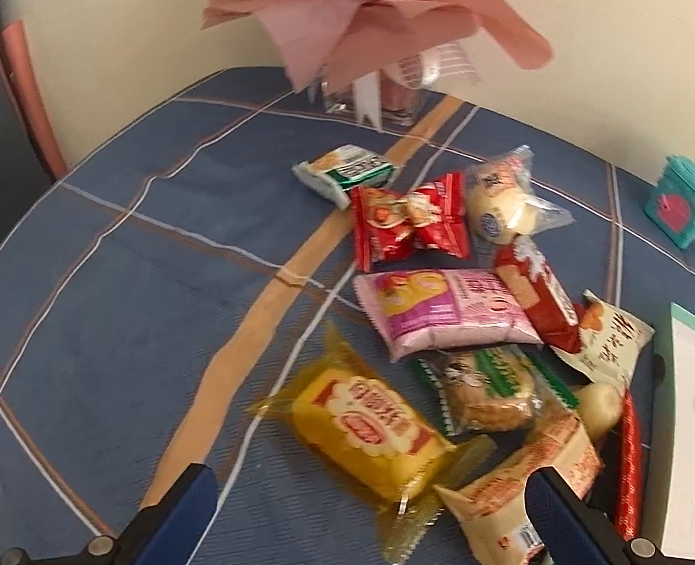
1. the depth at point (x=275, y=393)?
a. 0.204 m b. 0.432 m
a. 0.204 m
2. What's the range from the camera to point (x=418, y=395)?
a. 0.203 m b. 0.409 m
a. 0.203 m
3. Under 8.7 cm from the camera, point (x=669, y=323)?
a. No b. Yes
a. No
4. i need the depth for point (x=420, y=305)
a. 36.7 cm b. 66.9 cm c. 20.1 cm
c. 20.1 cm
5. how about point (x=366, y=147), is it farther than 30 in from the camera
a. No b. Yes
a. No
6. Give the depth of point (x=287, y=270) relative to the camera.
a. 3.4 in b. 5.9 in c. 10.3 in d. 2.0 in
c. 10.3 in
